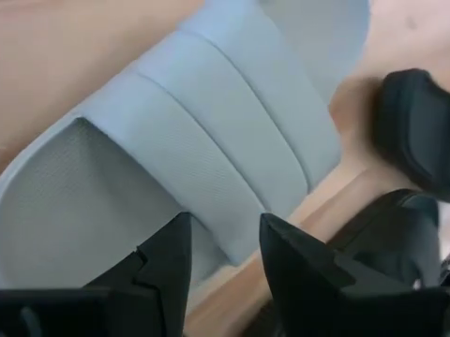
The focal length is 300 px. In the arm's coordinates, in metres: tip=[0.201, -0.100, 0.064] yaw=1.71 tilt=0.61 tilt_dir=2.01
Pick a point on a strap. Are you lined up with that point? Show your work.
Strap: at (220, 220)
Going straight down, the gripper lands at: (204, 213)
Offset right in the picture ≈ 0.008 m
Offset up in the picture ≈ -0.004 m
Picture right, in the arm's axes = (cos(yaw), sin(yaw)) = (cos(1.71), sin(1.71)) = (-0.139, 0.990)
Picture up, in the arm's axes = (-sin(yaw), cos(yaw)) = (-0.990, -0.139)
Move = offset right × picture right + offset up × picture up = 0.008 × (-0.139, 0.990) + (-0.004) × (-0.990, -0.139) = (0.003, 0.008) m
Goal = tip + move = (0.201, -0.100) + (0.003, 0.008) = (0.204, -0.092) m
Length of the move = √(0.003² + 0.008²) = 0.009 m
Lined up (within 0.02 m)? 0.009 < 0.02, so yes
